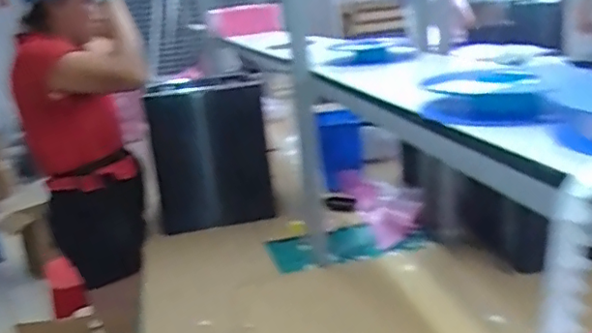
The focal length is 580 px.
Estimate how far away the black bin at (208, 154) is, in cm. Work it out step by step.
Edge pixels: (200, 78), (221, 225)
Real size ≈ 41.7 cm
Apparent size = √((221 - 200)² + (225 - 78)²) = 148 px
Distance = focal length · real size / apparent size = 580 · 41.7 / 148 = 163.4 cm
